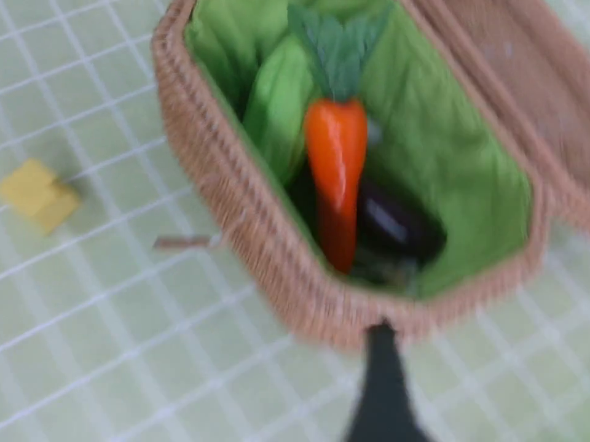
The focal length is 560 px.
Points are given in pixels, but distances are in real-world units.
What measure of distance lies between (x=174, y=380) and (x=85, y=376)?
0.206 feet

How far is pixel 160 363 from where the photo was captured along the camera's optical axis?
1.316 ft

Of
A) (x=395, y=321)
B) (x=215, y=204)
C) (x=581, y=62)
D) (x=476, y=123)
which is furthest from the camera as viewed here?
(x=581, y=62)

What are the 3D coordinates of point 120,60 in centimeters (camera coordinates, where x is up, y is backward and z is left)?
(13.8, -48.3, 15.0)

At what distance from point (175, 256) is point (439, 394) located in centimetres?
22.3

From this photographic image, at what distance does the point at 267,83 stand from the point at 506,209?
17.3 centimetres

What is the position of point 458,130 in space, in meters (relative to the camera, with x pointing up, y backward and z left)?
(0.060, -0.372, -0.108)

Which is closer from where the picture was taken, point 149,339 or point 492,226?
point 492,226

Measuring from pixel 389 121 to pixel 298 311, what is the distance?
0.571 ft

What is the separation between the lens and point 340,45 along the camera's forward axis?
358mm

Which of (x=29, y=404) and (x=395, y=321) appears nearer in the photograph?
(x=395, y=321)

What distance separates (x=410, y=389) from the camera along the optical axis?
1.337 feet

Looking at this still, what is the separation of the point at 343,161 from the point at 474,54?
4.25 inches

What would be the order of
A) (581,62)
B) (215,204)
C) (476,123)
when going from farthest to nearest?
(581,62) > (215,204) > (476,123)

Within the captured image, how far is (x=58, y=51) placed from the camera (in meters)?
0.479

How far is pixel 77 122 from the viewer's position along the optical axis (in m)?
0.459

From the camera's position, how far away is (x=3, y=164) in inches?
17.33

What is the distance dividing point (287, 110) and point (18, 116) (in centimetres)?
23.6

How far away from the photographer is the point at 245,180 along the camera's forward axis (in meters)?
0.316

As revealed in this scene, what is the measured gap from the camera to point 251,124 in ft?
1.258

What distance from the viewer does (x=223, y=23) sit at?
35.9 centimetres

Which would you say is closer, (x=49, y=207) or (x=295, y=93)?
(x=295, y=93)

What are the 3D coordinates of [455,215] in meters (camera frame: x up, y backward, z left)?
(0.004, -0.407, -0.116)
